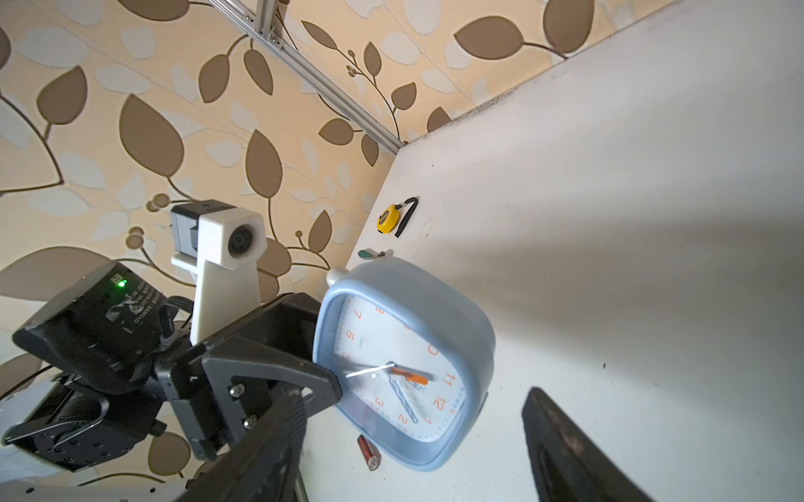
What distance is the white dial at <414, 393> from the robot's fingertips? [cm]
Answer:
~5.6 cm
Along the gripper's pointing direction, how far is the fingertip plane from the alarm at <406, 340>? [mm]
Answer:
~43 mm
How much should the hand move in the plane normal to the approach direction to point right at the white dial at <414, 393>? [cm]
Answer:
right: 0.2 cm and down: 4.2 cm
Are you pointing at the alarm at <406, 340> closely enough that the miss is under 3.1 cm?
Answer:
yes
